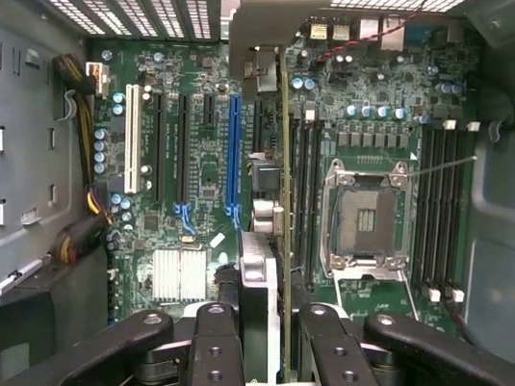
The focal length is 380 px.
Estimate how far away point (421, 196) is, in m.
0.321
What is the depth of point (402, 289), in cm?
32.8
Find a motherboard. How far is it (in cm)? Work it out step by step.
Pixel: (379, 115)
Edges: (95, 167), (470, 179)
Apparent size = √((470 - 95)² + (179 - 167)²) = 375 px
Real size ≈ 31.8 cm
Distance = focal length × real size / apparent size = 380 × 31.8 / 375 = 32.2 cm
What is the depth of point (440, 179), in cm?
32.4
